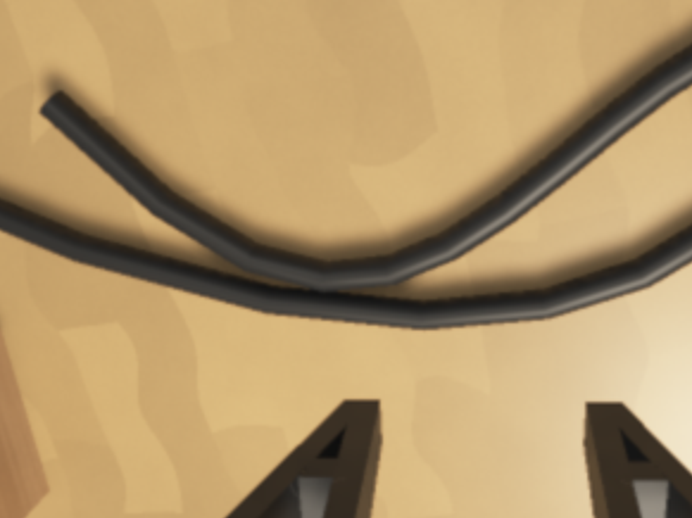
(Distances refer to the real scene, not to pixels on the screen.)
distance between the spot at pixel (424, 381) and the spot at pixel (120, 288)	74 millimeters
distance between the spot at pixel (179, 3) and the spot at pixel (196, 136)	28 millimeters
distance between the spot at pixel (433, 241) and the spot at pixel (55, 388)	106 millimeters
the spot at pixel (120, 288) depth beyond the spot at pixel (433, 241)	30 millimeters
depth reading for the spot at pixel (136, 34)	200 millimeters
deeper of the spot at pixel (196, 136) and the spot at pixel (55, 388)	the spot at pixel (55, 388)
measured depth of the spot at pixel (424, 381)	214 millimeters
